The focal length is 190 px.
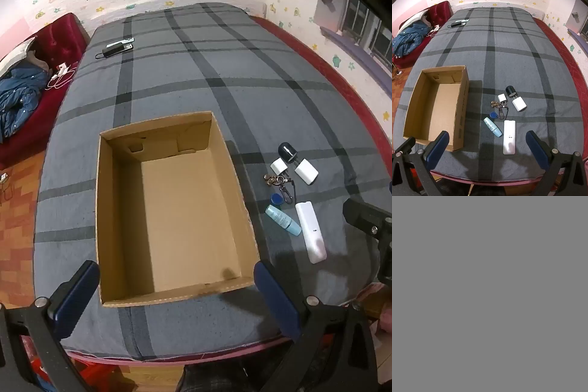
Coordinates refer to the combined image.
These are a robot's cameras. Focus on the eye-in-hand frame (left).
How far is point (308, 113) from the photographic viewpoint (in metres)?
0.474

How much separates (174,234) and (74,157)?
34.6cm

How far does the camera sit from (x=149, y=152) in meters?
0.389

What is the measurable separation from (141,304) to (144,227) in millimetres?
174

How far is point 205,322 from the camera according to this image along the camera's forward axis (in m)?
0.279

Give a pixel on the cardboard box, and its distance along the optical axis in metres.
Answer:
(172, 211), 0.363 metres

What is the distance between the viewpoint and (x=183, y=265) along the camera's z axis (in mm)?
323

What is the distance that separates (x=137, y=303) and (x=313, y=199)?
41.4 cm

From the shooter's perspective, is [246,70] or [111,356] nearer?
[111,356]

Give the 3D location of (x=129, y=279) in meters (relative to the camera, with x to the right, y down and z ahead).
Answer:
(-0.122, 0.155, 0.307)

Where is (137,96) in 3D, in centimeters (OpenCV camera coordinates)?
(-17.5, -31.9, 50.8)

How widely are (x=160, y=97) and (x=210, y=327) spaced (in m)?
0.598

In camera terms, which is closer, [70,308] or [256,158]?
[70,308]

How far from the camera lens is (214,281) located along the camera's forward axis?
312 mm

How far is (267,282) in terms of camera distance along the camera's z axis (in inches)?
3.65

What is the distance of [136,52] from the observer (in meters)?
0.653

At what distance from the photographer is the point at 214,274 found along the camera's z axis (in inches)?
12.49

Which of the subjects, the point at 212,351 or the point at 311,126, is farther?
the point at 311,126
